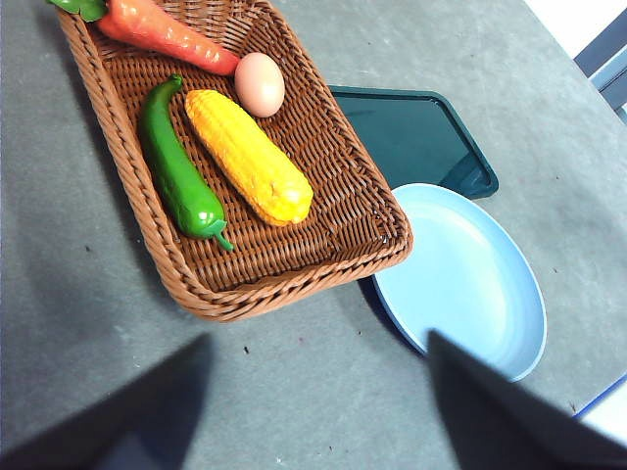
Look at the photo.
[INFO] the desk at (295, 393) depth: 308 millimeters
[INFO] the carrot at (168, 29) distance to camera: 351 millimeters
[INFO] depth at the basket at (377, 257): 321 millimeters
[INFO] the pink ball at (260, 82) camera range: 384 millimeters
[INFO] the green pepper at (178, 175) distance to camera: 304 millimeters
